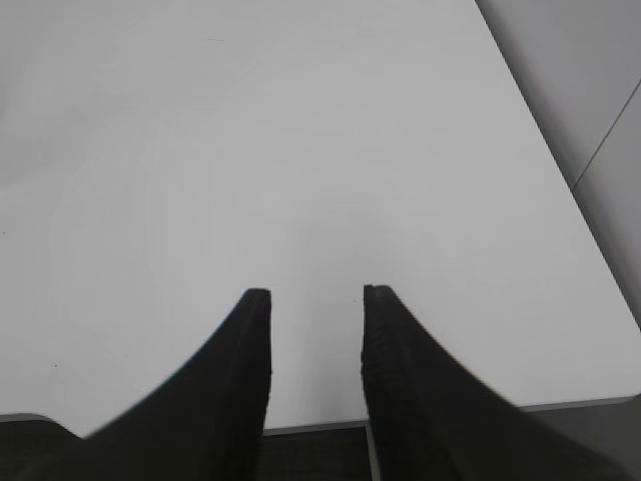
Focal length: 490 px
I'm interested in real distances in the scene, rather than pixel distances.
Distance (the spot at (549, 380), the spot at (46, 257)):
395 mm.
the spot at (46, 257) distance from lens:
399 mm.
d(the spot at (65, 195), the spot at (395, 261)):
293 mm.
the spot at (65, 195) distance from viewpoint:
436 mm.
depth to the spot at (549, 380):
352 mm.
